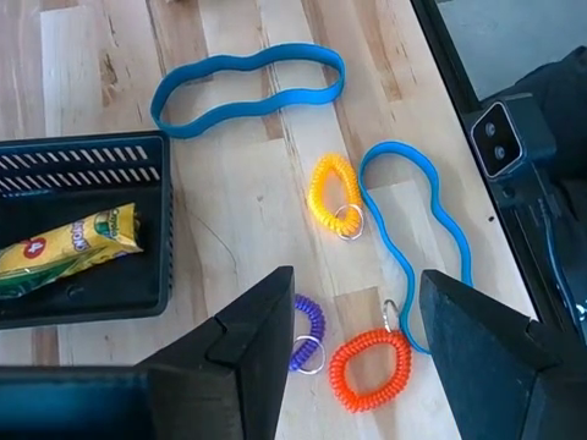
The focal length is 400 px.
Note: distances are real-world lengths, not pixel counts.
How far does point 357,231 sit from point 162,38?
0.231 meters

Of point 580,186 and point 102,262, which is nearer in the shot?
point 102,262

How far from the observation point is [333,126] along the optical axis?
309 mm

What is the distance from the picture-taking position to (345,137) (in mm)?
305

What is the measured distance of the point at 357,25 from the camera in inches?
13.31

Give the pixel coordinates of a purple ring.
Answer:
(307, 333)

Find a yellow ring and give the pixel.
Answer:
(335, 196)

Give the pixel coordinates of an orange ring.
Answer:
(371, 367)

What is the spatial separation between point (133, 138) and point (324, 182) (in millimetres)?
130

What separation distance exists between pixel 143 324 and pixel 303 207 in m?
0.134

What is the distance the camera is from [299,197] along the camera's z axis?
29.2 centimetres

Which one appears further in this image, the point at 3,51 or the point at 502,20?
the point at 502,20

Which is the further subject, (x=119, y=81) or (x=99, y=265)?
(x=119, y=81)

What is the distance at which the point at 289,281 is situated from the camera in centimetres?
9.6

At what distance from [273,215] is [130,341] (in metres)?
0.126

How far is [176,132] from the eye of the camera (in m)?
0.304

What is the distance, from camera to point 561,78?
53.5 cm

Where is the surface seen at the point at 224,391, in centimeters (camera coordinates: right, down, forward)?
(-0.9, 2.4, 5.5)

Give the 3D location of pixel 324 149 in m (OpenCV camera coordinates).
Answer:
(0.024, -0.054, 0.303)

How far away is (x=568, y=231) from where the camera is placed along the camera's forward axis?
46.0cm
